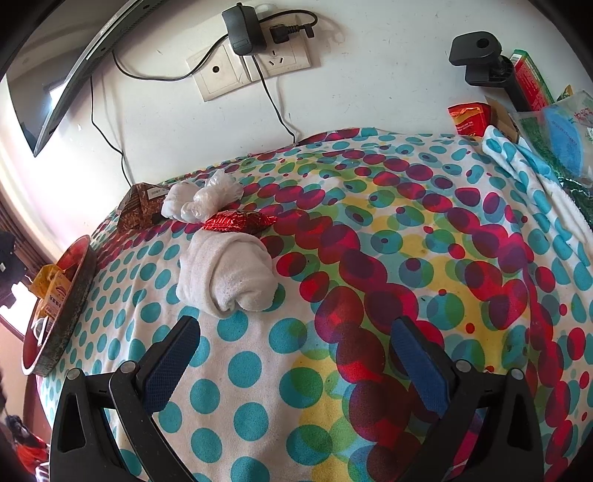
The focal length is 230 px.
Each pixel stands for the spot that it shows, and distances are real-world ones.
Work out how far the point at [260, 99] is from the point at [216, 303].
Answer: 28.8 cm
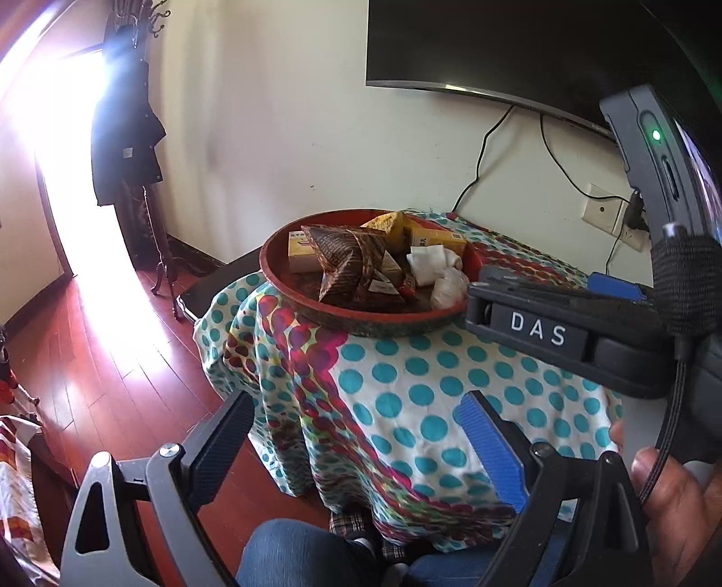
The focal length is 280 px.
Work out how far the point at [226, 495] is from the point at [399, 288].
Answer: 76.7 cm
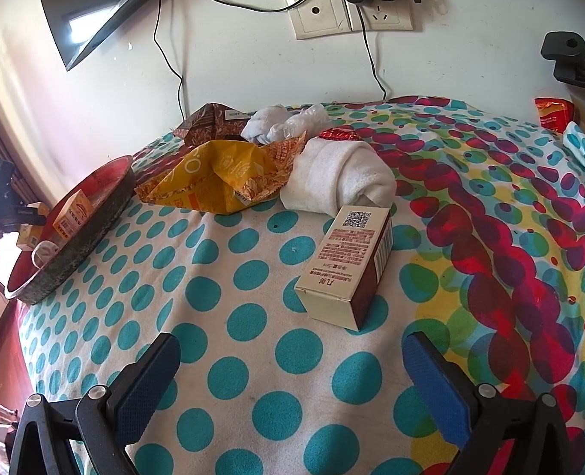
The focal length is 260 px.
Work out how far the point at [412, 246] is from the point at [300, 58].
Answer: 34.7 cm
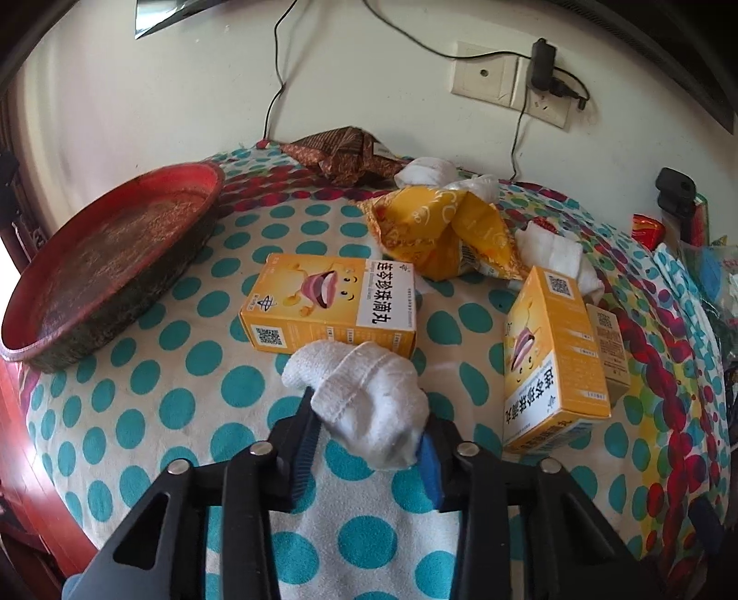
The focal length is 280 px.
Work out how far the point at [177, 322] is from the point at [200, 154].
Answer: 49.5 cm
